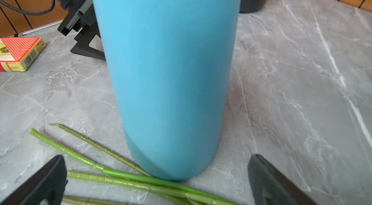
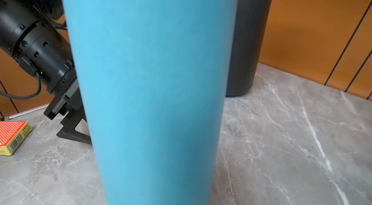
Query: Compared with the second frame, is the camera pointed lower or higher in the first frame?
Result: lower
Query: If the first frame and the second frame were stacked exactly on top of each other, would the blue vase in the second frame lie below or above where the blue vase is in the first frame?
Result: below
